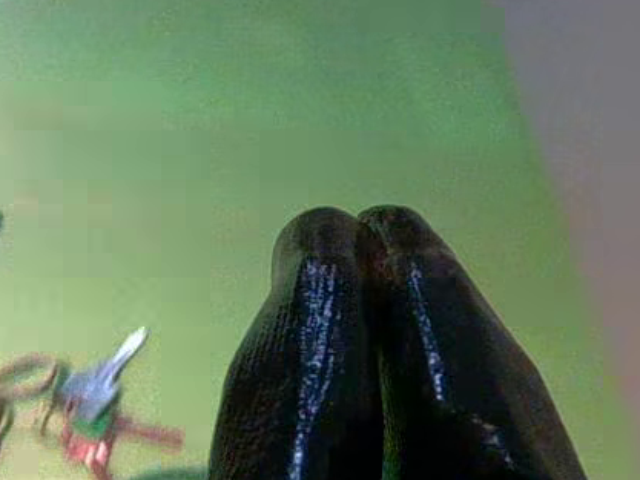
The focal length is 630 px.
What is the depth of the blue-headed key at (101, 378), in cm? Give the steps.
True size ≈ 4.1 cm
Endpoints: (74, 406), (146, 333)
Apparent size = √((146 − 74)² + (406 − 333)²) = 103 px
Distance from the camera = focal length × true size ÷ apparent size = 630 × 4.1 ÷ 103 = 25.1 cm
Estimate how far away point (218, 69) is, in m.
0.402
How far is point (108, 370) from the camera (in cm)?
26.1
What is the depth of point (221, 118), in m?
0.373
